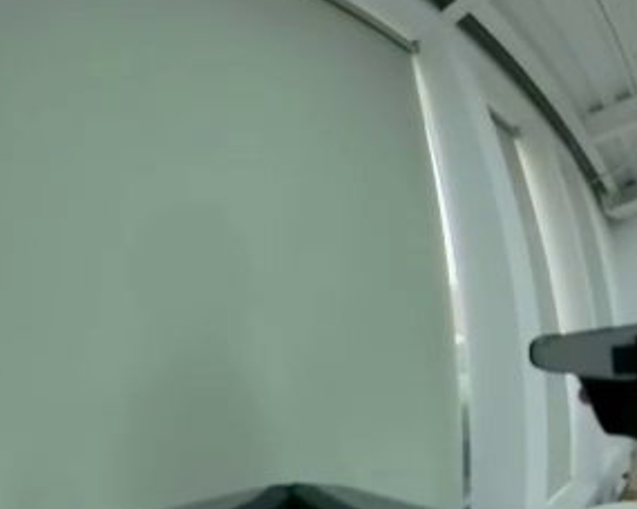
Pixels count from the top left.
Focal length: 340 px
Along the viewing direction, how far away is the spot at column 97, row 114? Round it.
Close to 53 cm.
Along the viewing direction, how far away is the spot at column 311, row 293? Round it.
Close to 67 cm.
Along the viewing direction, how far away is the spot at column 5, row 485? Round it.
Close to 25 cm.
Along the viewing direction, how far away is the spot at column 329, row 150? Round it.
Close to 86 cm.
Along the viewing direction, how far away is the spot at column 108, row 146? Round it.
Close to 52 cm.
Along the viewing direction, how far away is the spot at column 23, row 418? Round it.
Close to 30 cm.
